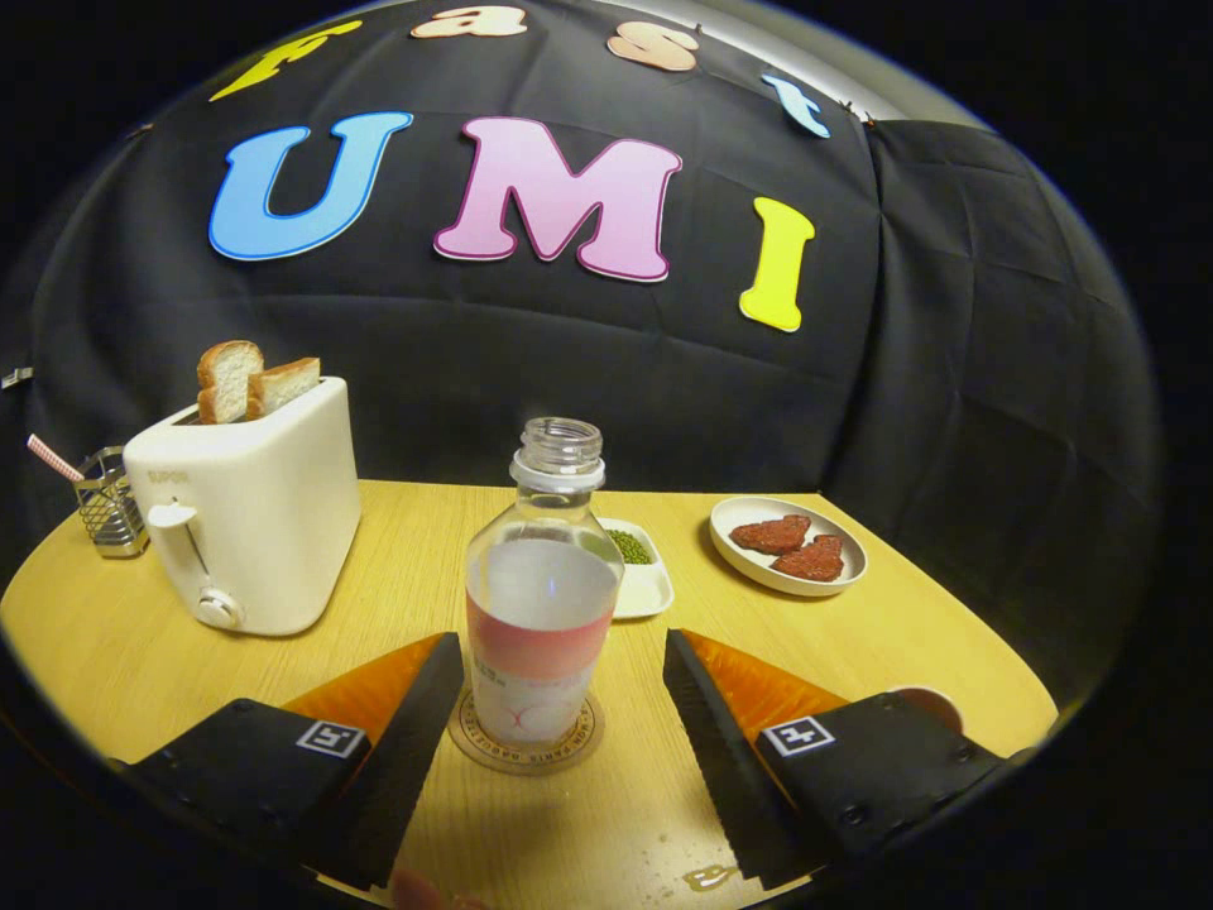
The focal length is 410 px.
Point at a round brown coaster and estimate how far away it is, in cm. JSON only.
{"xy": [518, 760], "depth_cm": 16.7}
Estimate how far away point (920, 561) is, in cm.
69.0
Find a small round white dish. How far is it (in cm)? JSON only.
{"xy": [743, 509], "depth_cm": 48.4}
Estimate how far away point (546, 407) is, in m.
0.59
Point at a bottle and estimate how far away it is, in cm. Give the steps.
Location: (541, 558)
Edge pixels: (466, 582), (619, 582)
Size in the image = 619 − 466 = 153 px
Actual size ≈ 5.1 cm
Depth = focal length × actual size ÷ size in the image = 410 × 5.1 ÷ 153 = 13.7 cm
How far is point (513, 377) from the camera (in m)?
0.56
